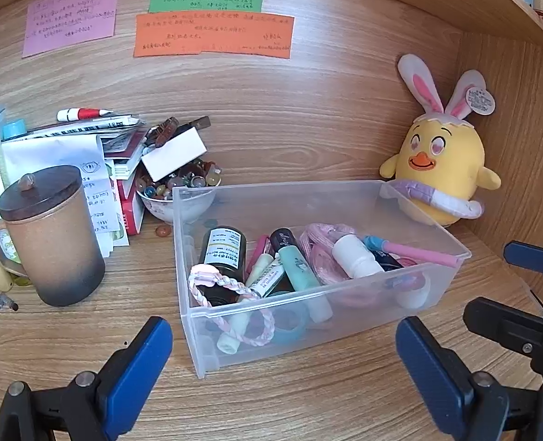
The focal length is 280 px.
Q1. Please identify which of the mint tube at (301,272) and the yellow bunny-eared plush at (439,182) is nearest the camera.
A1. mint tube

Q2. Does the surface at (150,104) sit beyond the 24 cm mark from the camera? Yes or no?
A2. yes

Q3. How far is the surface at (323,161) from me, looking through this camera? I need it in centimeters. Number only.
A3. 44.8

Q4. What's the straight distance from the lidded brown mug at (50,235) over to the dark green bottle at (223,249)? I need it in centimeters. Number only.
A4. 15.3

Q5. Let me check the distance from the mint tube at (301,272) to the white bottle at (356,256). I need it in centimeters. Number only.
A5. 5.0

